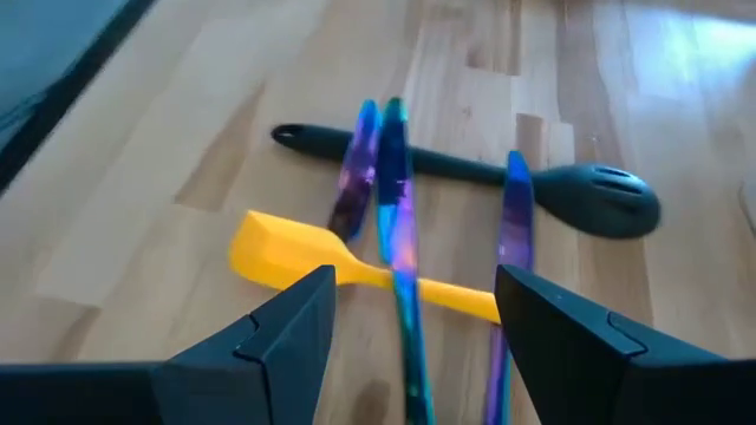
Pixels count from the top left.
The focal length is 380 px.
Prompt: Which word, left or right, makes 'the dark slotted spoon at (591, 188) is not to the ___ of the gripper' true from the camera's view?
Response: Left

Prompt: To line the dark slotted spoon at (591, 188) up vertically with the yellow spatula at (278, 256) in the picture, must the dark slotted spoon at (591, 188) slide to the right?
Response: No

